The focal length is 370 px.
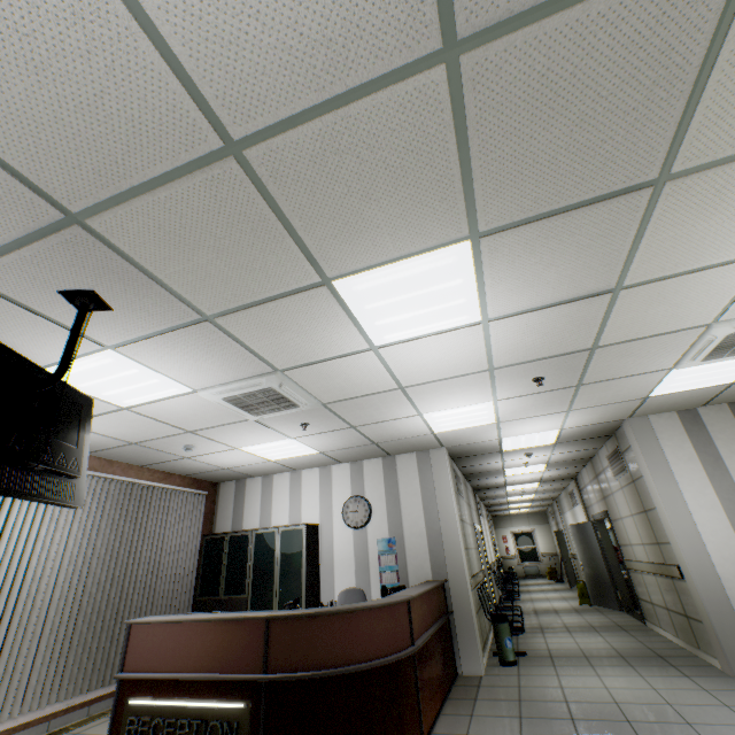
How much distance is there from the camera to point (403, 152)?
5.78 ft

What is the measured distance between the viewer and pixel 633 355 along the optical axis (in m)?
3.91

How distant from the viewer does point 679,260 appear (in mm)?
2600

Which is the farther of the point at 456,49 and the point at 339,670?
the point at 339,670

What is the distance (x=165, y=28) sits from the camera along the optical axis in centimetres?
130

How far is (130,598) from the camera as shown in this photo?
5.63m

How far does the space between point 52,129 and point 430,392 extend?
376 cm

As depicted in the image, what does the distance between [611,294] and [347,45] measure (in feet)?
8.53

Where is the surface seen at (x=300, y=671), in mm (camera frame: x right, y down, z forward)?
(-563, 2547, 3082)

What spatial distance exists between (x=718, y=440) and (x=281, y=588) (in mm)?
7173

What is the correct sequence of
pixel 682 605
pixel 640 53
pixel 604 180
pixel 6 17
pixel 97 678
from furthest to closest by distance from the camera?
pixel 682 605 → pixel 97 678 → pixel 604 180 → pixel 640 53 → pixel 6 17

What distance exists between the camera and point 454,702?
436 centimetres

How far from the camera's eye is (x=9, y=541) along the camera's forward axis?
14.7 feet

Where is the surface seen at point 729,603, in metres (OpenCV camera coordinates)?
(4.64, 3.02, 4.70)

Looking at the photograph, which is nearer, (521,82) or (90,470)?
(521,82)

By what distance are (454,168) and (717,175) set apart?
1473 millimetres

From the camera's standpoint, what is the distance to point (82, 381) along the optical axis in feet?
11.7

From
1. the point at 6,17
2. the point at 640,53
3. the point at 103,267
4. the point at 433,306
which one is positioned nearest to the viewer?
the point at 6,17

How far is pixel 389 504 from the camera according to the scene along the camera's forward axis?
6.67 meters

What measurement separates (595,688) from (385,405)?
4227 millimetres

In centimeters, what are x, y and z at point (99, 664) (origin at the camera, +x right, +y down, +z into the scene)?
(-368, 407, 504)

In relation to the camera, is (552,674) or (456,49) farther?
(552,674)

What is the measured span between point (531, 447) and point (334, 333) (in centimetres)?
570
